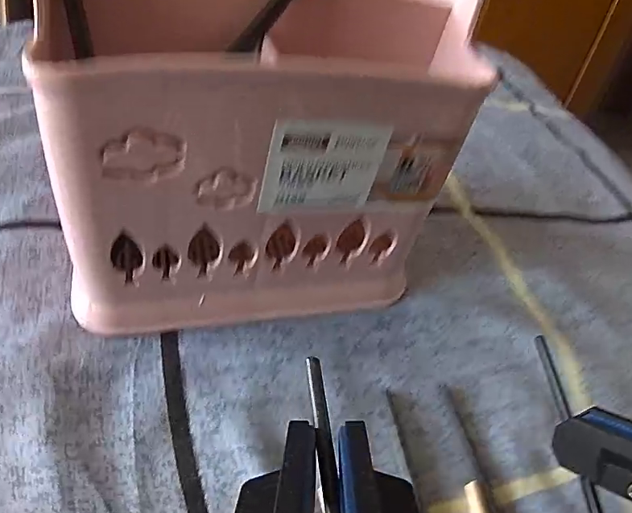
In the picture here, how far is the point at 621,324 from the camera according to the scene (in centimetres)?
23.3

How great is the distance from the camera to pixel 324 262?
192 mm

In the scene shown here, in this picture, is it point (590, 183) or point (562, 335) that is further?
point (590, 183)

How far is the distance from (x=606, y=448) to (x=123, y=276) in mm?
174

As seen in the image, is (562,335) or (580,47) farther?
(580,47)

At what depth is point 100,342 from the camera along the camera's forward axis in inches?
6.83

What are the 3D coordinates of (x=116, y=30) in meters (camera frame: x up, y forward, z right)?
(0.075, 0.140, -0.065)

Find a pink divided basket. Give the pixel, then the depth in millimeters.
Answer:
[248, 194], 157 millimeters

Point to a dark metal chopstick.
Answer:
(316, 388)

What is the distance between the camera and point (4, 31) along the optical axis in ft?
1.18

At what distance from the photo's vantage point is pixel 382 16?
16.4cm

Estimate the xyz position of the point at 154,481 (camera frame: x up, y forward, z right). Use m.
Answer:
(-0.071, 0.141, -0.053)

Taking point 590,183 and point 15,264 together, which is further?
point 590,183

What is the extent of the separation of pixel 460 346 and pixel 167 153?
0.14m

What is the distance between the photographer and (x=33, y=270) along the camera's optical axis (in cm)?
19.0

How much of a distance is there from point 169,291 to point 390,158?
93mm

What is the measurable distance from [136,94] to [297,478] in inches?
3.95

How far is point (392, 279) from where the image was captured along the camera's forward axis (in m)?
0.21

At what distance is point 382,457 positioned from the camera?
6.40 inches
